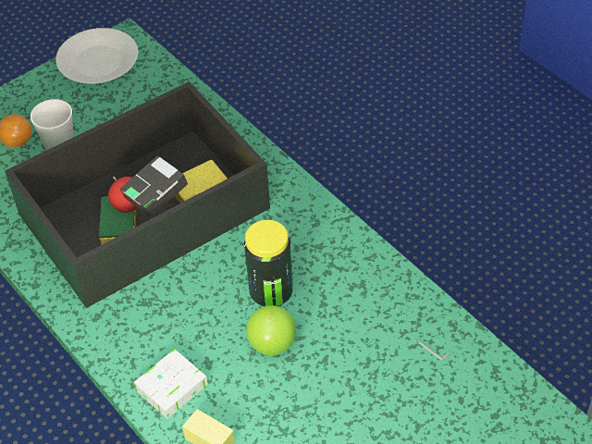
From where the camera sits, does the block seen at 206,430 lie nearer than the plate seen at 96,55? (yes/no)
Yes
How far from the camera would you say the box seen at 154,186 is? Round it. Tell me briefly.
I'd say 2.0 m.
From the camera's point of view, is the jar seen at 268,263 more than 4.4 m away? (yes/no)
No
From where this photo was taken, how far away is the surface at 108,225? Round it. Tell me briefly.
Approximately 2.1 m.
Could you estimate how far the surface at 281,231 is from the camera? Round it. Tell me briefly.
Roughly 1.9 m from the viewpoint.
